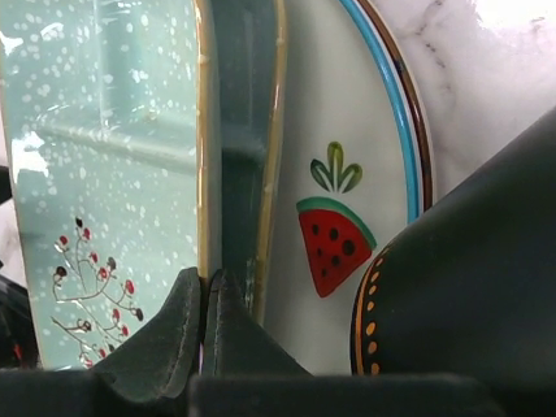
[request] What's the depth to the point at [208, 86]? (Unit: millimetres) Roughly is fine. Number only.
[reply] 133
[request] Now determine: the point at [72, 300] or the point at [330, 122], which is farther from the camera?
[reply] point at [72, 300]
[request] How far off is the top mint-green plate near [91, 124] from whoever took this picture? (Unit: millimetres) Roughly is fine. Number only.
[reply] 197
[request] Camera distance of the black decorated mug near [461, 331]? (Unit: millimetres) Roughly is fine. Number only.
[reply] 78
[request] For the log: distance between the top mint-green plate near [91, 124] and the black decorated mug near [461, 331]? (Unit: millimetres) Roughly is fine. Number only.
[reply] 165
